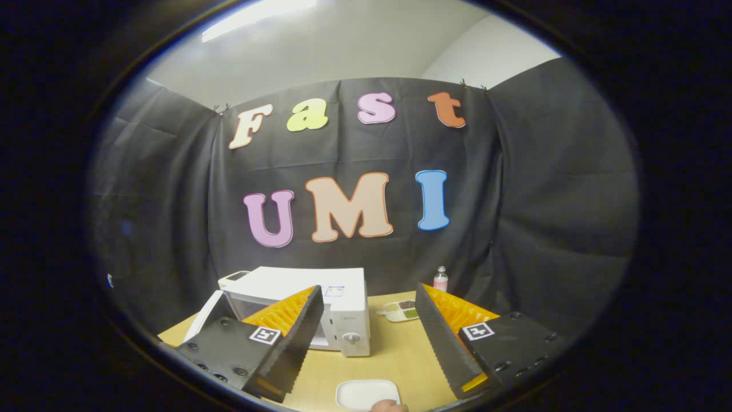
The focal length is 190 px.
- the spot at pixel (518, 237) z-depth (centimeters): 69.0
- the spot at pixel (384, 84) depth from viewpoint (centimeters): 84.3
- the spot at pixel (293, 220) depth from viewpoint (centimeters): 82.1
- depth reading for the spot at pixel (259, 138) (centimeters): 81.5
- depth to the spot at pixel (347, 224) (centimeters): 83.5
- point-to-point distance the spot at pixel (347, 224)–the spot at pixel (293, 220) (centimeters): 26.2
- depth of the spot at pixel (251, 310) (centimeters): 41.7
